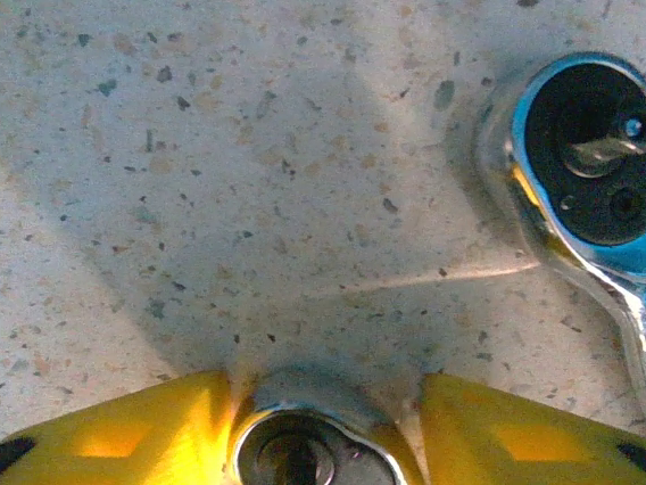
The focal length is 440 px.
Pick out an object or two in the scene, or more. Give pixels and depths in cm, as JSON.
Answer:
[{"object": "small ratchet wrench", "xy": [317, 462], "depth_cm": 8.6}]

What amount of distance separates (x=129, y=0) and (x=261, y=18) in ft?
0.078

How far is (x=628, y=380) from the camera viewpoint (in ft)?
0.310

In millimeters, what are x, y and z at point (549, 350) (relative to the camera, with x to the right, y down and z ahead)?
(47, 22, 93)

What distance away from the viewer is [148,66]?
7.9 centimetres

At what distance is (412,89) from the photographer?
81mm

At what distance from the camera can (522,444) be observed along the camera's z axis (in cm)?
7.2

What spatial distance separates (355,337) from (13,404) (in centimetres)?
7.5

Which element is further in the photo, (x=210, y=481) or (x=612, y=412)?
(x=612, y=412)

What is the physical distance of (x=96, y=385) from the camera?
0.093 meters

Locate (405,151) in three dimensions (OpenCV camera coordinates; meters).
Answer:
(0.015, -0.017, 0.083)

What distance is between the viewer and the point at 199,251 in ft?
0.285

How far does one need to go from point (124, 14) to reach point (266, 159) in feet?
0.118

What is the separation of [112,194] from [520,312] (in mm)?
84

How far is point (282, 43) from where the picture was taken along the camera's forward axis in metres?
0.078

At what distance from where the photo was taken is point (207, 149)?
8.3 cm
